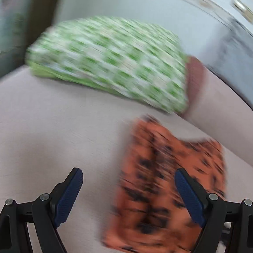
I'm wondering how far the pale quilted bed cover seen at x=40, y=131 is from the green-and-white patterned pillow seen at x=111, y=63.
A) 0.236 metres B) 0.143 metres
Answer:
A) 0.236 metres
Compute the norm of the vector from the spot at pixel x=146, y=102 to the spot at pixel x=122, y=51.
A) 0.169 metres B) 0.106 metres
Answer:
A) 0.169 metres
The pale quilted bed cover seen at x=40, y=131 is it farther from camera than the spot at pixel x=122, y=51?
A) No B) Yes
Answer:
A) No
how far is the spot at pixel x=69, y=152 from the spot at pixel x=174, y=78 in real life
A) 0.336 metres B) 0.524 metres C) 0.216 metres
Answer:
A) 0.336 metres
